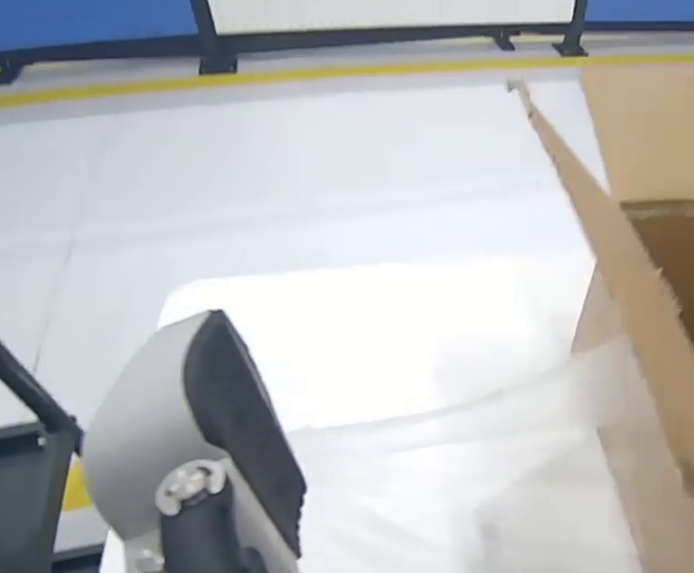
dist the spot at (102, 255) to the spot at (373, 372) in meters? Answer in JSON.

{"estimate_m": 1.27}

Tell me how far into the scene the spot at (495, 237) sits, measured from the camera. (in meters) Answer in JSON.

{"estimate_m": 1.47}

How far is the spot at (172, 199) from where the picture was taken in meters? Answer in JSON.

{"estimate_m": 1.70}

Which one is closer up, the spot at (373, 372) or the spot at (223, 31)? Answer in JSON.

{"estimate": "spot at (373, 372)"}

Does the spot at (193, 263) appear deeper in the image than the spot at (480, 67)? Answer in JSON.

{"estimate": false}

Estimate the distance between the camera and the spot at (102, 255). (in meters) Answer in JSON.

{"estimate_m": 1.55}

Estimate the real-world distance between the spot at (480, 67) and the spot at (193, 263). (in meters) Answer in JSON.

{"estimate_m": 1.43}

